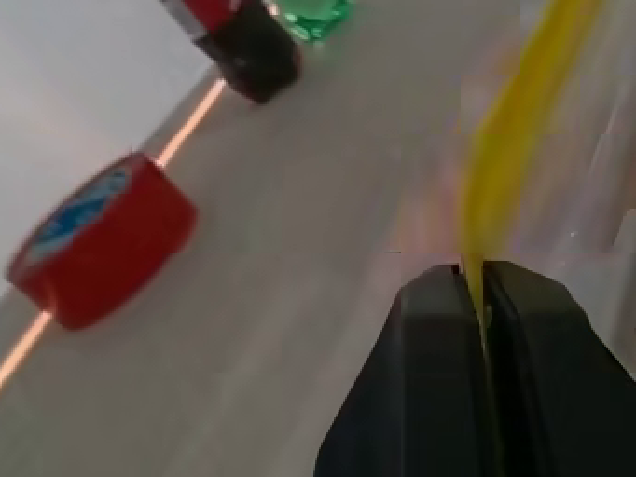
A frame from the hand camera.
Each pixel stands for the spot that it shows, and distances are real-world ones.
<question>I'd like to know the distance between pixel (523, 388) and pixel (433, 377). Roughly is fine. Tell me briefly.</question>
<answer>Estimated: 8 millimeters.</answer>
<question>I want to know how far pixel (269, 429) is from pixel (551, 284). Roughly is fine. Tell me briefly.</question>
<answer>Best guess: 189 millimeters.</answer>
<question>closer to camera: pixel (71, 327) or pixel (551, 284)? Answer in a sentence.</question>
<answer>Pixel (551, 284) sits closer.</answer>
<question>Tell me how far into the scene pixel (523, 388) sits, measured from the camera. Roughly is fine. Tell me briefly.</question>
<answer>Roughly 68 millimeters.</answer>
<question>dist pixel (71, 327) to pixel (622, 278)? Roughly is fine. Answer in a sentence.</question>
<answer>That's roughly 365 millimeters.</answer>
<question>Is pixel (433, 377) nearer to the camera than pixel (291, 103), or the other way round? Answer in a sentence.</question>
<answer>Pretty sure it's pixel (433, 377).</answer>
